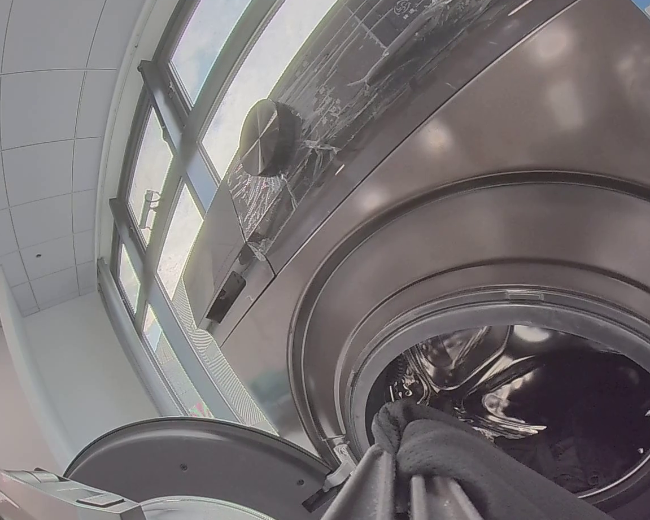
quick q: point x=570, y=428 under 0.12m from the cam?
no
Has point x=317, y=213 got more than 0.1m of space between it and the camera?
yes
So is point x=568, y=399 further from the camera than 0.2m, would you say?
yes
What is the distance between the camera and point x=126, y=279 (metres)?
Estimated at 3.075m.
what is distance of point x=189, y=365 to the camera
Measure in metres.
Its depth is about 2.325m.
